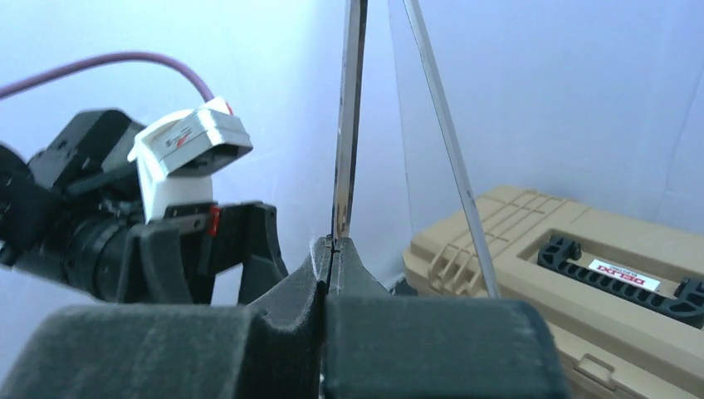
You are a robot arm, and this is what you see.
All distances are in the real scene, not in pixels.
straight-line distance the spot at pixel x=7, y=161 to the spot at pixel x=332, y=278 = 8.0 inches
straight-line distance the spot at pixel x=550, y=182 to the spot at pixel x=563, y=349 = 11.5 inches
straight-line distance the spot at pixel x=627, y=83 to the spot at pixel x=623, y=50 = 1.5 inches
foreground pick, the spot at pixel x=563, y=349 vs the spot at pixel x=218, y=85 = the spot at pixel x=563, y=349
